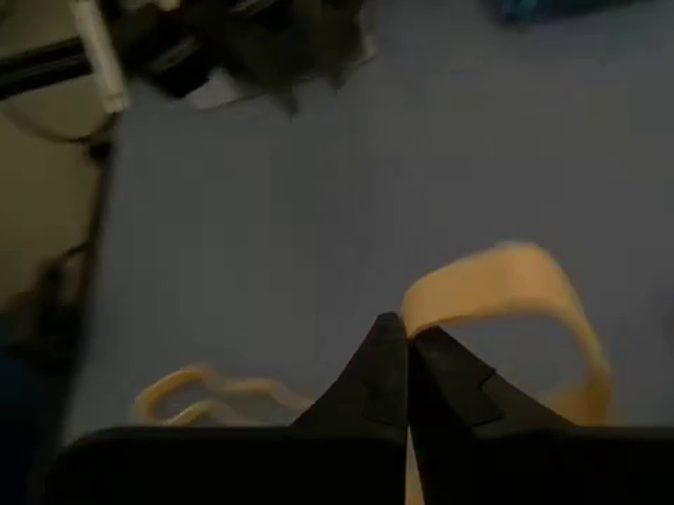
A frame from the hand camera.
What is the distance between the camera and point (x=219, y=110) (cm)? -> It's roughly 52.3 centimetres from the lens.
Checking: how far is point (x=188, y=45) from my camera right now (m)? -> Depth: 0.301 metres.
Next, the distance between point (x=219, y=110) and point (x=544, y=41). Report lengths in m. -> I'd say 0.361 metres.
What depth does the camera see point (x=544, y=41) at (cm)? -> Approximately 47.3 centimetres.
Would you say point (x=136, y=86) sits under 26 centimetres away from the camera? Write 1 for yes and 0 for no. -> 0
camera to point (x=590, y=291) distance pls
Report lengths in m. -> I'd say 0.302 metres.
